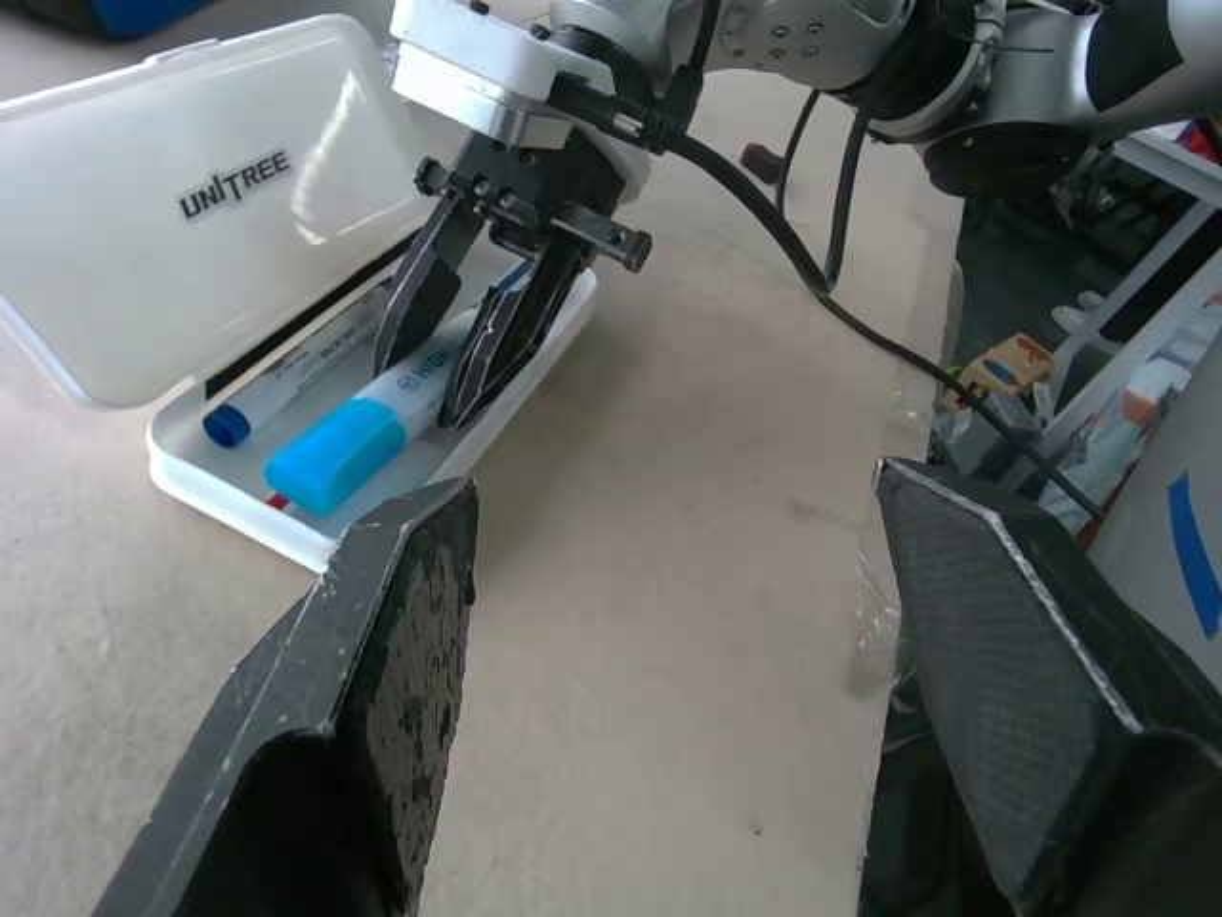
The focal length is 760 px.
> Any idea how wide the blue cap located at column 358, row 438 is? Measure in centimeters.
2.3 centimeters or so.
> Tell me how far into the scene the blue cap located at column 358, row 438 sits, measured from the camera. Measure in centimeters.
24.0 centimeters.
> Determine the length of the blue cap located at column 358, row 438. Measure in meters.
I'd put the blue cap located at column 358, row 438 at 0.042 meters.
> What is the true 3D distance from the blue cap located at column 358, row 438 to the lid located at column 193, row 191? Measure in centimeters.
9.3 centimeters or so.
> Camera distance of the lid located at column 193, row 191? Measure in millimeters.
Depth: 236 millimeters.
